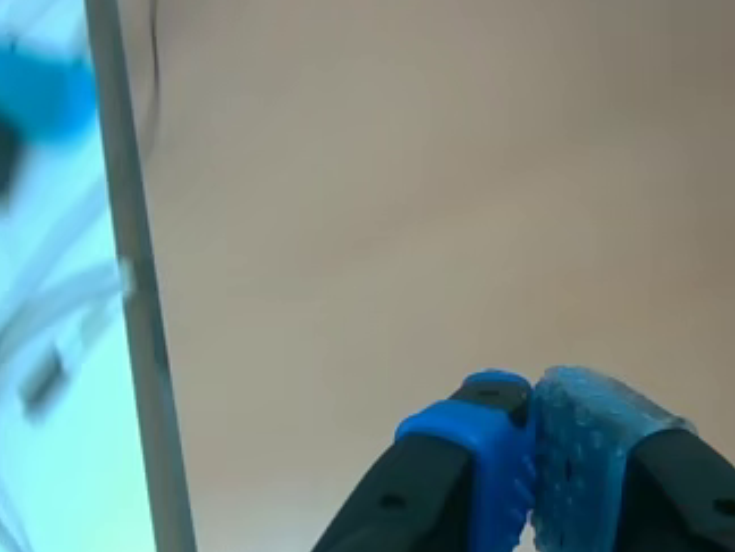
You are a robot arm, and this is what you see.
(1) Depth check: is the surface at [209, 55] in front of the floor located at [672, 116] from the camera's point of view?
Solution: No
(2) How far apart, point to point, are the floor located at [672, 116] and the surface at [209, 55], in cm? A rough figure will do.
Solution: 36
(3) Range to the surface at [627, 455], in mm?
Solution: 102
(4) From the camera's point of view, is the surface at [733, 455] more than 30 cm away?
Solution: Yes
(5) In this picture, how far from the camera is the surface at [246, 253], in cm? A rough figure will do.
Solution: 63
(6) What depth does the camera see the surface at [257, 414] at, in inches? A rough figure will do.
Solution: 23
